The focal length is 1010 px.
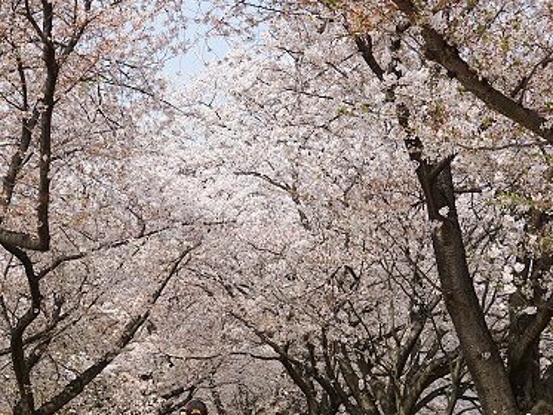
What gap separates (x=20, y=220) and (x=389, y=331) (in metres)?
8.48

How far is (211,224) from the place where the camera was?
2096cm

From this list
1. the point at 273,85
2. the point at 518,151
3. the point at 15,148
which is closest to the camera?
the point at 518,151

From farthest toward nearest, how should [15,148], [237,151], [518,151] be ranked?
[237,151] → [15,148] → [518,151]

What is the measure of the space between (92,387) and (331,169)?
10294 mm

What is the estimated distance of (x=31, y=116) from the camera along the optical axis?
545 inches

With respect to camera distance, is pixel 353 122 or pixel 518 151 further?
pixel 353 122

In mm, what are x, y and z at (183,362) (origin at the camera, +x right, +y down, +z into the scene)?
(-2811, 4658, 30342)

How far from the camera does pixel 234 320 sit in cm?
2517

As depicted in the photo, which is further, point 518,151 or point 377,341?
point 377,341

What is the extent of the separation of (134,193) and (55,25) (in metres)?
6.09

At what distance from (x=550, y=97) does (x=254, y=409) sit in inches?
1380

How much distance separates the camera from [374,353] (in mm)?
21317

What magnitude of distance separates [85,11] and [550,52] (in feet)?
20.2

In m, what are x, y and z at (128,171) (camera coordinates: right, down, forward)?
(-2.80, -0.69, 19.01)

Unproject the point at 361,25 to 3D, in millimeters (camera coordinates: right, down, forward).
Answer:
(758, -1633, 9129)

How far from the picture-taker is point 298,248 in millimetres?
20583

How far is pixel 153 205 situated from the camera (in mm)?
19984

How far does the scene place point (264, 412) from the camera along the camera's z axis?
43.0 metres

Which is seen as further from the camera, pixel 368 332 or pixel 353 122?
pixel 368 332

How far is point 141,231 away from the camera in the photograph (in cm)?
1982

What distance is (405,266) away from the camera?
2019cm

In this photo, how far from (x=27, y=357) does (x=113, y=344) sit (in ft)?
5.48
